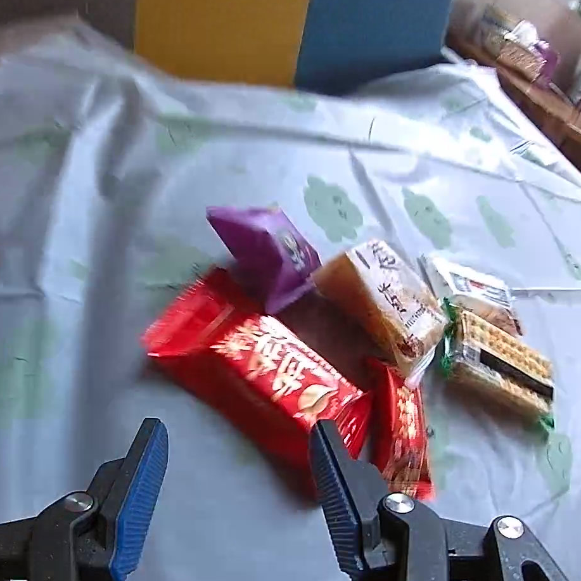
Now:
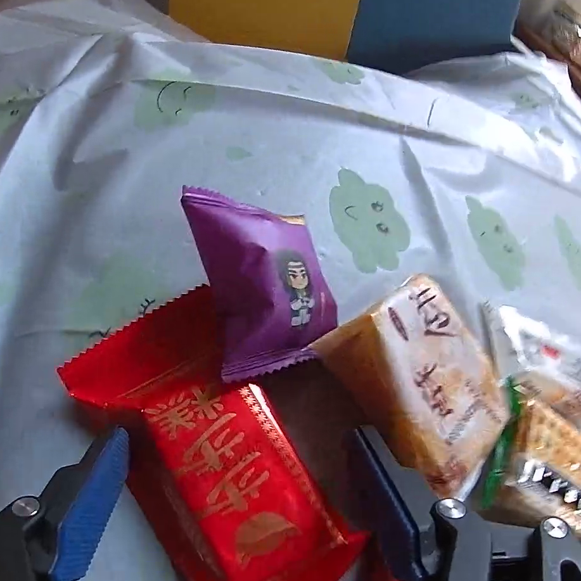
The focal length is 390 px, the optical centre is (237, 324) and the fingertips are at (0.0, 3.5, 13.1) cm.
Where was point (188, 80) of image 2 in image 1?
[188, 117]
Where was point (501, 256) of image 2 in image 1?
[432, 227]
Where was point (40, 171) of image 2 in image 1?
[90, 185]
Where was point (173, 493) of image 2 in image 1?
[247, 391]
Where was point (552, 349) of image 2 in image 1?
[477, 282]
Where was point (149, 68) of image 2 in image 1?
[158, 108]
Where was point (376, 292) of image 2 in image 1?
[344, 252]
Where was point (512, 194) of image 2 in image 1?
[439, 183]
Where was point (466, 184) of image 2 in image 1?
[402, 179]
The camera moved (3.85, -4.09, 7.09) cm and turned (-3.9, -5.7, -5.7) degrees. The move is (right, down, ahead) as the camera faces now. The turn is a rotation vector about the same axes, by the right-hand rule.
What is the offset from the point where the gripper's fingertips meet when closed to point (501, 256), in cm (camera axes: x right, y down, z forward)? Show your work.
In image 1: (432, 227)
Lens distortion: large, but it mostly cancels out here
With the camera's turn undone = (432, 227) rotated by (3.9, 5.7, 5.7) degrees = (498, 215)
Disparity in y = 215 - 256 = -41 px
Pixels from centre = 215 - 324 = -109 px
Depth = (focal length × move down - pixels from centre × move ahead) / disparity = (390 × (-4.09) - (-109) × 7.09) / (-41) = (-1595.1 - (-772.81)) / (-41) = -822.29 / (-41) = 20.1 cm
Right of the camera ≈ 16.5 cm
Down from the camera ≈ -4.3 cm
From the fingertips = (right, down, depth) - fingertips = (16.5, -4.3, 20.1) - (0.0, 3.5, 13.1) = (16.5, -7.8, 7.0) cm
Between the fingers? no
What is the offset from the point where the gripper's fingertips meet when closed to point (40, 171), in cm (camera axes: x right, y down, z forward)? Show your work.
In image 1: (90, 185)
Lens distortion: too large to triangulate
Estimated depth ≈ 18.1 cm
Right of the camera ≈ -10.7 cm
Down from the camera ≈ -8.4 cm
From the fingertips = (right, down, depth) - fingertips = (-10.7, -8.4, 18.1) - (0.0, 3.5, 13.1) = (-10.7, -11.9, 5.0) cm
Between the fingers? no
